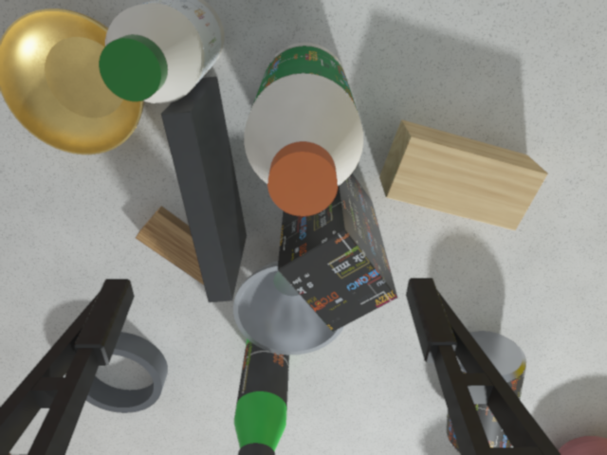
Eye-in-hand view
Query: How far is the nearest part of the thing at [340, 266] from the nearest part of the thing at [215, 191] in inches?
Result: 1.6 inches
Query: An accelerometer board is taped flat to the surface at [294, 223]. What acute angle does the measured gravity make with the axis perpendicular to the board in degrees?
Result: 90 degrees
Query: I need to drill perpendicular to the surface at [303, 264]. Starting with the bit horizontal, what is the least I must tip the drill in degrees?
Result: 90 degrees
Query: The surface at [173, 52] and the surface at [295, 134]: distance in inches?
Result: 3.4 inches
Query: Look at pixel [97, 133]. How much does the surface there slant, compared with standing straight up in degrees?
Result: 49 degrees
